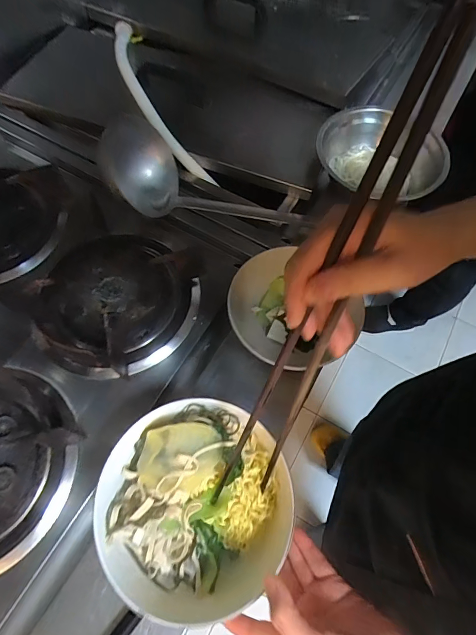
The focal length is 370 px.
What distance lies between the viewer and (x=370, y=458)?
546 millimetres

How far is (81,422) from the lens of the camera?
0.434 meters

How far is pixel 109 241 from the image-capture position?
526 mm

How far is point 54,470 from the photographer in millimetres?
409

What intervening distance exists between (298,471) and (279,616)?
2.924ft

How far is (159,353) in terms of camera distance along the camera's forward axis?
1.538 ft

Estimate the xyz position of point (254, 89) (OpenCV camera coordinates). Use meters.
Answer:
(0.028, -0.383, 0.621)

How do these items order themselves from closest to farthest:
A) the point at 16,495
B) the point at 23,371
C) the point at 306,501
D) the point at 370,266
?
1. the point at 370,266
2. the point at 16,495
3. the point at 23,371
4. the point at 306,501

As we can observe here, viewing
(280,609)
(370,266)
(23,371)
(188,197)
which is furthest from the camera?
(188,197)

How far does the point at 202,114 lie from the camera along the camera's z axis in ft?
2.074

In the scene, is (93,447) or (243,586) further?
(93,447)

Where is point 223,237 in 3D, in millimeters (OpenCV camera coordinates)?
(-22, -119, 549)

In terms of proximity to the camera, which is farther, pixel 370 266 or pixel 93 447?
pixel 93 447

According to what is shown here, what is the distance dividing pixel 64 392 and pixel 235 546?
0.262 metres

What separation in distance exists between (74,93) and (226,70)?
0.327m

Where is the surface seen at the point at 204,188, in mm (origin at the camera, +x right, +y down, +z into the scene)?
(-54, -206, 589)

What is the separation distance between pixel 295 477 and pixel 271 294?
0.810 m

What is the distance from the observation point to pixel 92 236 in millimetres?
528

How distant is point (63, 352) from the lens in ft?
1.519

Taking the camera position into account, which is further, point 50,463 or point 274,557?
point 50,463

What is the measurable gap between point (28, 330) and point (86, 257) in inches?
4.79

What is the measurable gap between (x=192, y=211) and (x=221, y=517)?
0.408 meters

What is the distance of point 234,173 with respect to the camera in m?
0.588
